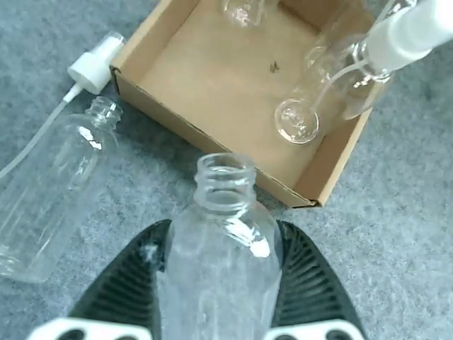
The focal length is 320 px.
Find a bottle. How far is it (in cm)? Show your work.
Location: (46, 196)
Edge pixels: (20, 166), (86, 206)
Size in the image = sqrt((86 - 20)**2 + (206 - 166)**2) = 77 px
Actual size ~ 4.7 cm
Depth = focal length * actual size / size in the image = 320 * 4.7 / 77 = 19.5 cm
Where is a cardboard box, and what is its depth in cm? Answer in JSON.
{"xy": [194, 71], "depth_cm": 23.9}
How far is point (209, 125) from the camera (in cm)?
23.3
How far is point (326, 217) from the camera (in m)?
0.24
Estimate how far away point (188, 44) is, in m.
0.24
